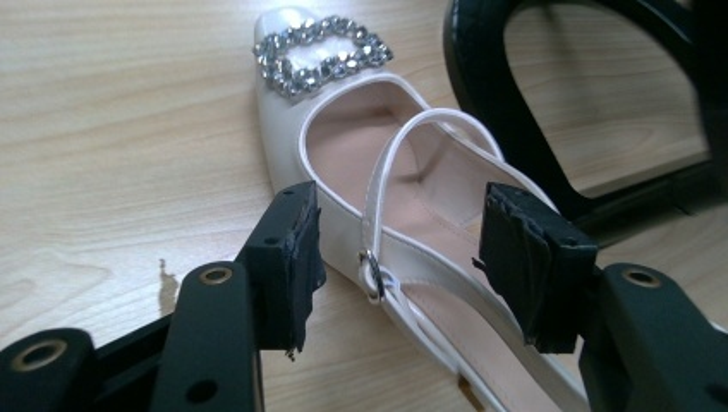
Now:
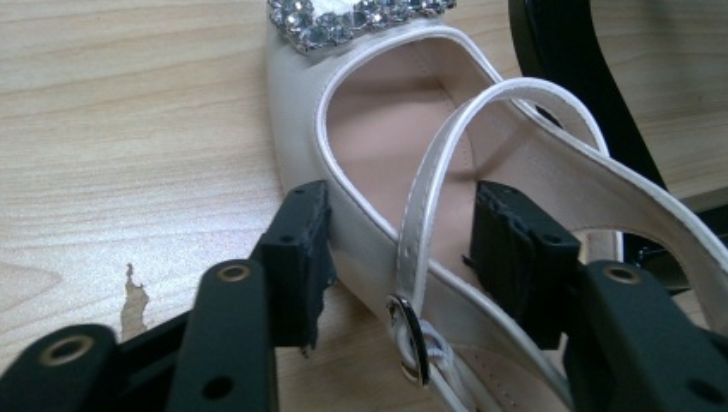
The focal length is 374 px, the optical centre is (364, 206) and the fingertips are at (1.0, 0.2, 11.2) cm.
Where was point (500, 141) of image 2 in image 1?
[432, 151]
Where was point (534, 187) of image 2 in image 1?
[458, 183]
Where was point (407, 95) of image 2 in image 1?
[366, 120]
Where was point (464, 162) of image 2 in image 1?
[410, 167]
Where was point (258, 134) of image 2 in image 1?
[253, 157]
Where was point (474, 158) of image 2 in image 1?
[417, 164]
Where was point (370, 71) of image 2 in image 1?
[336, 105]
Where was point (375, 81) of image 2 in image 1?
[340, 112]
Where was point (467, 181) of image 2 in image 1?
[413, 181]
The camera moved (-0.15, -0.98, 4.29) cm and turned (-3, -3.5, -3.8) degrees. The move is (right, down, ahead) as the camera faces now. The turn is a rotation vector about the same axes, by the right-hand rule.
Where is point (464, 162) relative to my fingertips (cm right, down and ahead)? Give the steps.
In image 1: (410, 167)
Lens distortion: small
Corrected for the turn = (410, 167) rotated by (3, 3.5, 3.8) degrees = (437, 151)
Parallax in x = 437 − 464 = -27 px
Pixels from centre = 437 − 364 = 73 px
Depth = (focal length × move right − pixels from centre × move ahead) / parallax = (374 × (-0.15) − 73 × 4.29) / (-27) = (-56.1 − 313.17) / (-27) = -369.27 / (-27) = 13.7 cm
Right of the camera = (x − centre x) × depth / focal length = (464 − 364) × 13.7 / 374 = 3.7 cm
Down from the camera = (y − centre y) × depth / focal length = (162 − 206) × 13.7 / 374 = -1.6 cm
From the fingertips = (right, down, depth) − fingertips = (3.7, -1.6, 13.7) − (1.0, 0.2, 11.2) = (2.7, -1.8, 2.5) cm
Would closing now pinch that exact spot? no
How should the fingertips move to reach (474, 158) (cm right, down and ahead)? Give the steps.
In image 1: (417, 164)
Lens distortion: small
Corrected for the turn = (417, 164) rotated by (3, 3.5, 3.8) degrees = (444, 148)
Parallax in x = 444 − 474 = -30 px
Pixels from centre = 444 − 364 = 80 px
Depth = (focal length × move right − pixels from centre × move ahead) / parallax = (374 × (-0.15) − 80 × 4.29) / (-30) = (-56.1 − 343.2) / (-30) = -399.3 / (-30) = 13.3 cm
Right of the camera = (x − centre x) × depth / focal length = (474 − 364) × 13.3 / 374 = 3.9 cm
Down from the camera = (y − centre y) × depth / focal length = (158 − 206) × 13.3 / 374 = -1.7 cm
From the fingertips = (right, down, depth) − fingertips = (3.9, -1.7, 13.3) − (1.0, 0.2, 11.2) = (2.9, -1.9, 2.1) cm
Would closing now pinch that exact spot? no
